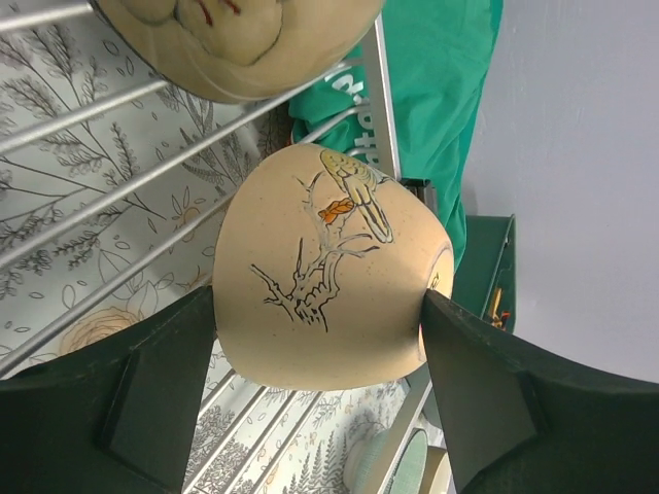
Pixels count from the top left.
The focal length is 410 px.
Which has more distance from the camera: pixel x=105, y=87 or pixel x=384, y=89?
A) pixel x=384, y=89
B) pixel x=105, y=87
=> A)
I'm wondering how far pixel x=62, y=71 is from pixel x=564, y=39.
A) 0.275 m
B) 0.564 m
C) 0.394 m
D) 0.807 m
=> C)
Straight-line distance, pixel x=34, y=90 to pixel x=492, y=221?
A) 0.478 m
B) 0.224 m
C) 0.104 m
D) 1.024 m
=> A)
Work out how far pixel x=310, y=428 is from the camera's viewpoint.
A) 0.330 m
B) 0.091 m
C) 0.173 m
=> A)
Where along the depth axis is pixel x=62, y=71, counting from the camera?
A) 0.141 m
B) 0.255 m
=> A)
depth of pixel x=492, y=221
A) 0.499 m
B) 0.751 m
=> A)
